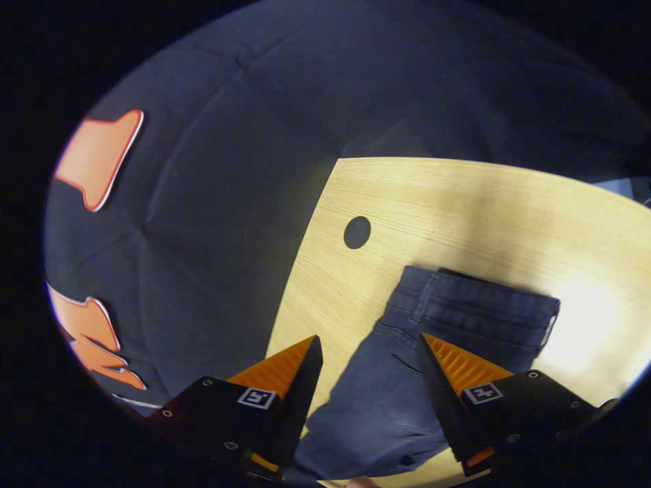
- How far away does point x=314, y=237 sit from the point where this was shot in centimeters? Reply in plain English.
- Close to 39.0cm.
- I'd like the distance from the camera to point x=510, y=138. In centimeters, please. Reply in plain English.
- Roughly 34.9cm.
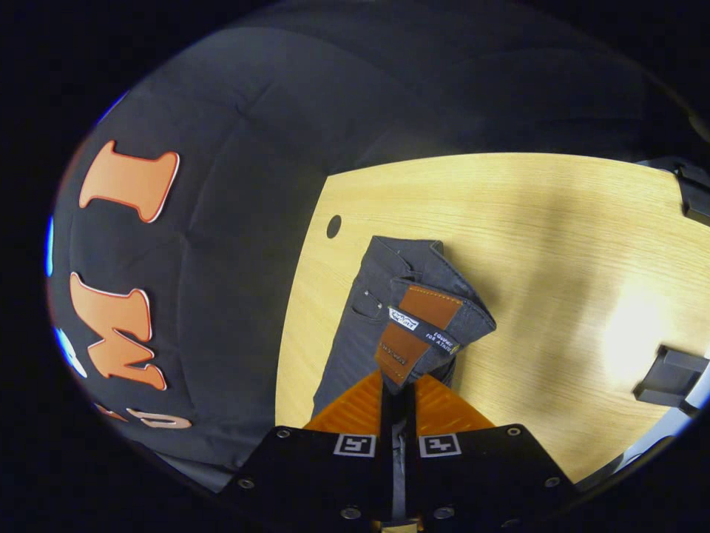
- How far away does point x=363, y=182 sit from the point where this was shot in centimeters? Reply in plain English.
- Close to 42.8cm.
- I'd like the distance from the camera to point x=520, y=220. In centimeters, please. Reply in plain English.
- Roughly 19.9cm.
